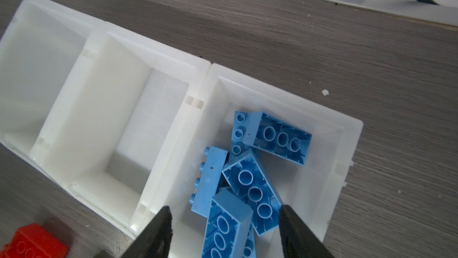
<question>What's the distance between the gripper's fingertips and the light blue lego located at 229,216?</question>
<answer>Roughly 56 mm</answer>
